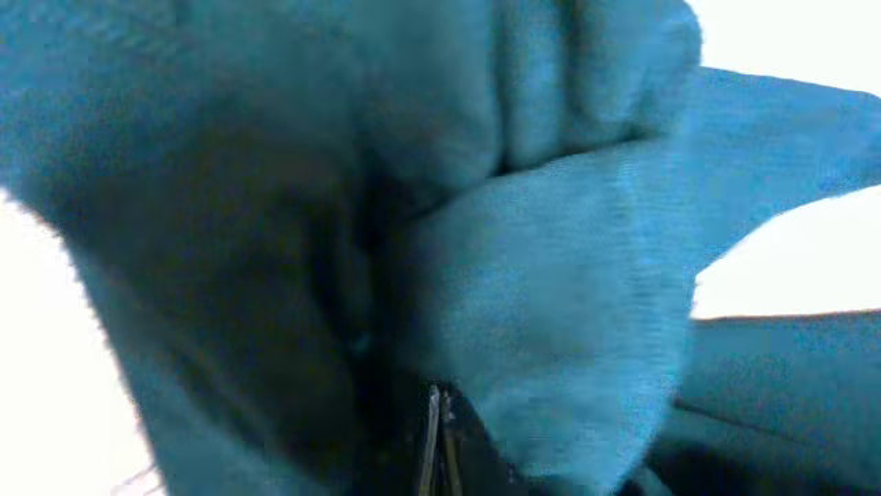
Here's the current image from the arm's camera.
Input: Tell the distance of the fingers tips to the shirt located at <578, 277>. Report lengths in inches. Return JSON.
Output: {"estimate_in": 2}
